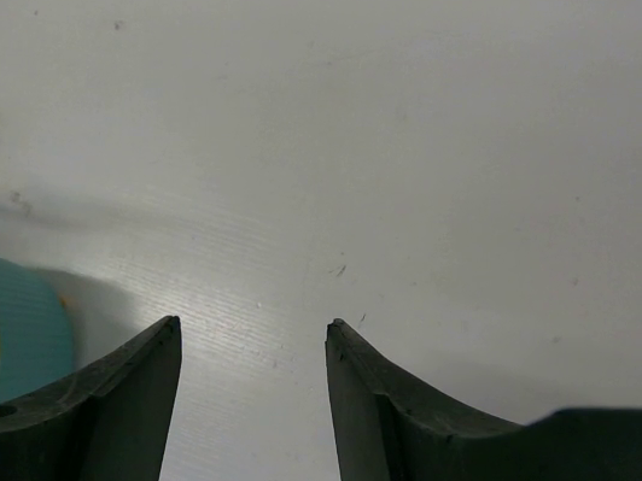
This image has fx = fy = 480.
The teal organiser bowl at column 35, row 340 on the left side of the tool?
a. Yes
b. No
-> a.
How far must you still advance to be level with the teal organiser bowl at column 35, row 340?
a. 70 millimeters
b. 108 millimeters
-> a.
